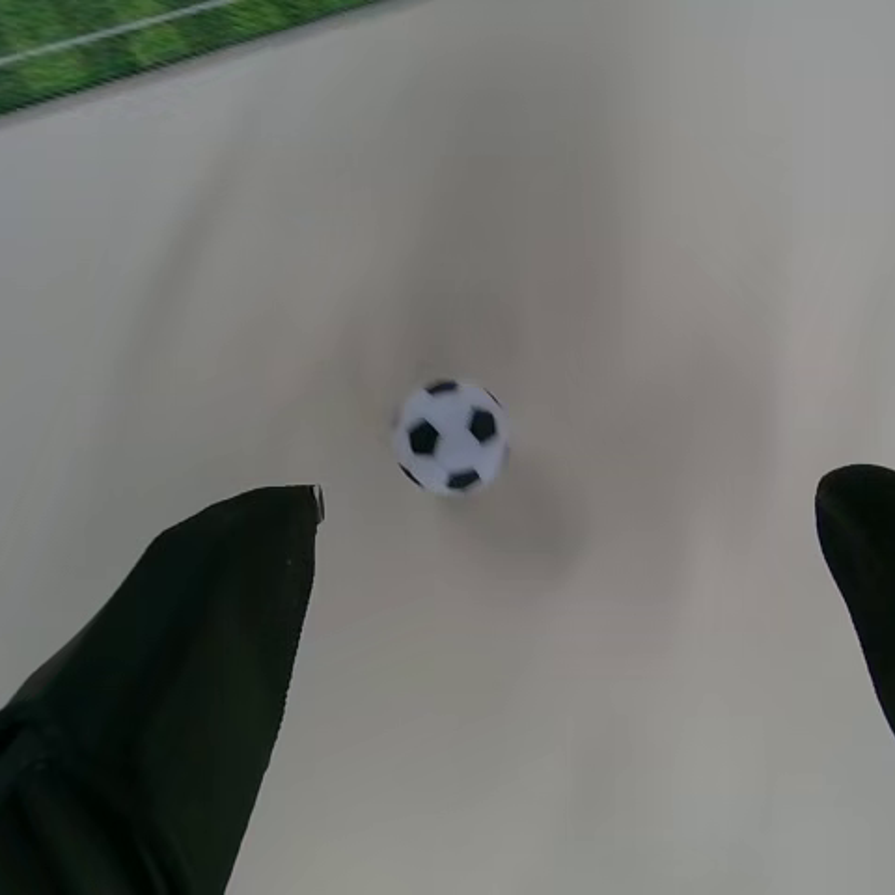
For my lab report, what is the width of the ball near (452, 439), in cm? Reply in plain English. The true width of the ball near (452, 439) is 2.2 cm.
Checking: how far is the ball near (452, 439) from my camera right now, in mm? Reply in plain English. Along the camera's viewing axis, the ball near (452, 439) is 132 mm out.
